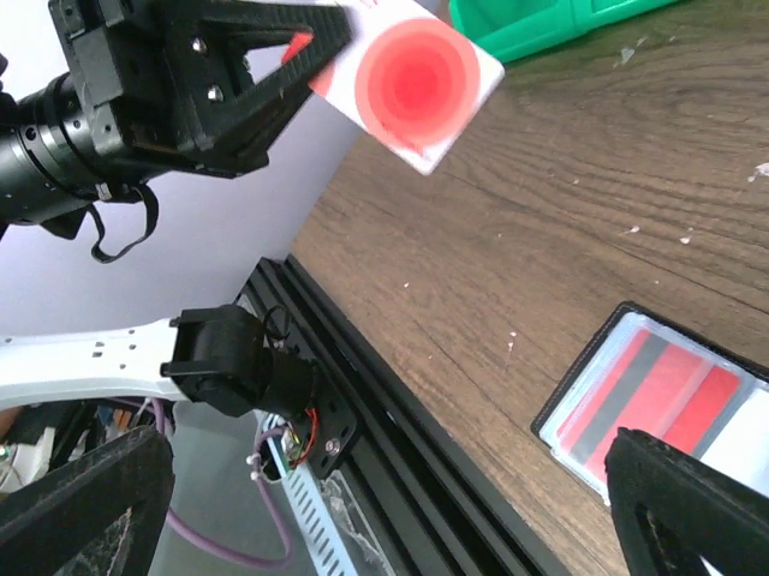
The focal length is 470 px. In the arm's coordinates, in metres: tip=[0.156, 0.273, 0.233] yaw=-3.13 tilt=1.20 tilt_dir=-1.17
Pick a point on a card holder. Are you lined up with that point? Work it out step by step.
Card holder: pixel (647, 375)
Going straight down, the gripper lands at: (713, 548)
Error right in the image ≈ 0.002 m
Error up in the image ≈ 0.083 m
Image right, in the arm's axes = (cos(yaw), sin(yaw)) = (cos(-3.13), sin(-3.13)) = (-1.000, -0.012)
Image up, in the arm's axes = (-sin(yaw), cos(yaw)) = (0.012, -1.000)
Move = error right * image right + error up * image up = 0.002 * (-1.000, -0.012) + 0.083 * (0.012, -1.000) = (-0.001, -0.083) m
Target = tip + move = (0.156, 0.273) + (-0.001, -0.083) = (0.155, 0.190) m
Distance to move = sqrt((-0.001)^2 + (-0.083)^2) = 0.083 m
Lined up (within 0.02 m)? 0.083 >= 0.02, so no
